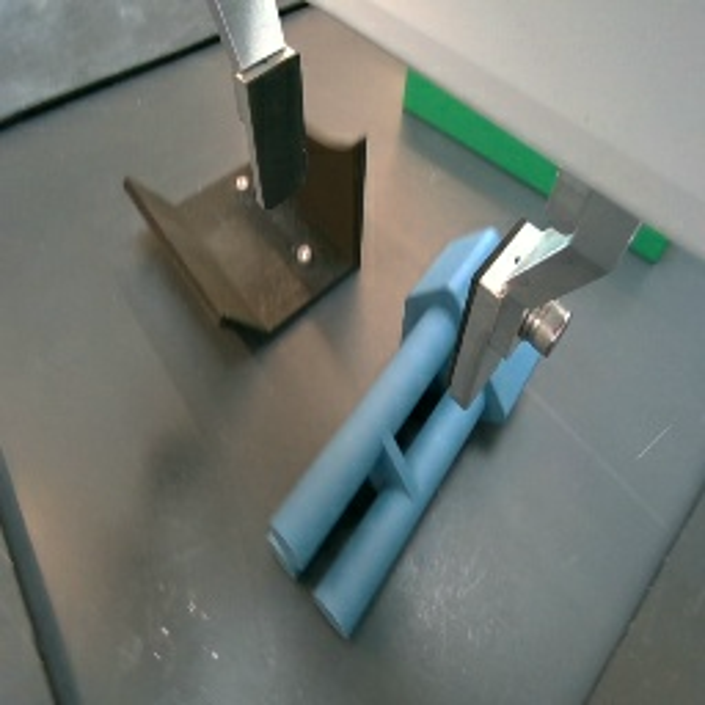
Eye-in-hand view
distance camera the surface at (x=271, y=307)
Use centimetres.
The surface at (x=271, y=307) sits about 26.9 cm away.
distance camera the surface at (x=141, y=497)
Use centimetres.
The surface at (x=141, y=497) sits about 21.6 cm away.
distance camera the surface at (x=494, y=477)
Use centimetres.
The surface at (x=494, y=477) sits about 22.5 cm away.
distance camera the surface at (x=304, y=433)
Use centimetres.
The surface at (x=304, y=433) sits about 23.5 cm away.
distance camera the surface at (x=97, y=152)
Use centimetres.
The surface at (x=97, y=152) sits about 35.3 cm away.
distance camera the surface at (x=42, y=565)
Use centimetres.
The surface at (x=42, y=565) sits about 19.9 cm away.
